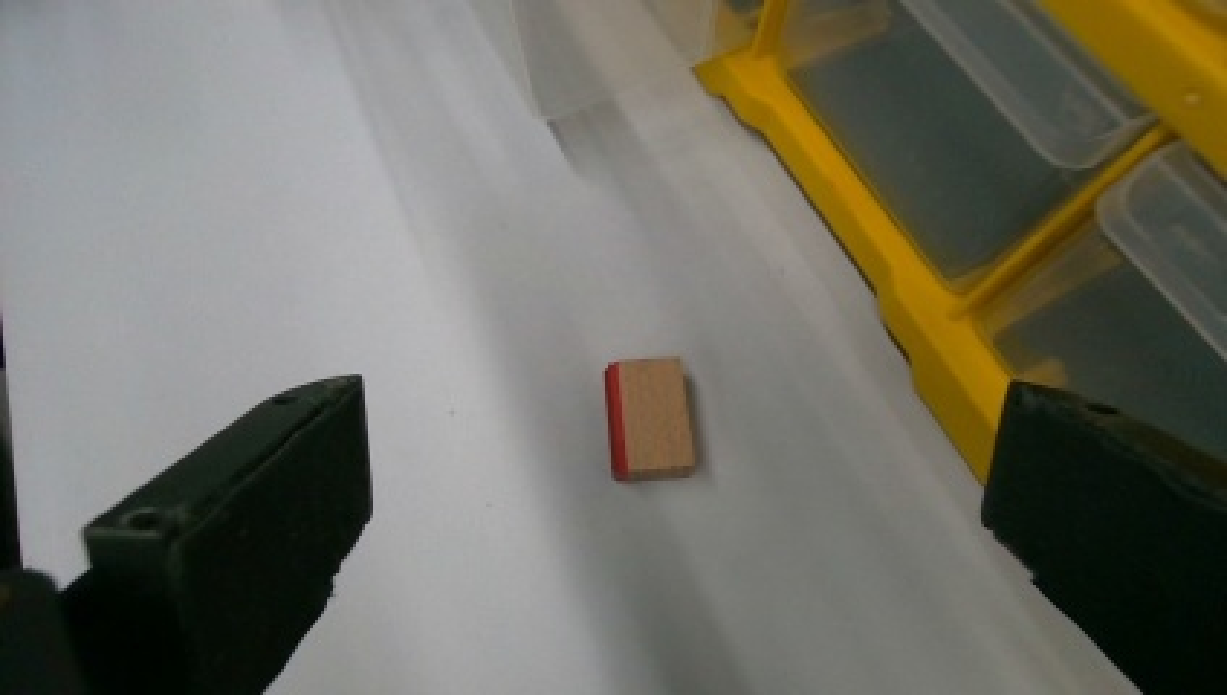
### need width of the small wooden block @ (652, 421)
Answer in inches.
1.0 in

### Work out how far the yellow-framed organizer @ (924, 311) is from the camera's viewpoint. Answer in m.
0.199 m

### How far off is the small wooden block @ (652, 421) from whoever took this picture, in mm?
193 mm

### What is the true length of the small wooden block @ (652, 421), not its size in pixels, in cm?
3.6 cm

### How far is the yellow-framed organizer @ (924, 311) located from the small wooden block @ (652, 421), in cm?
9.3 cm

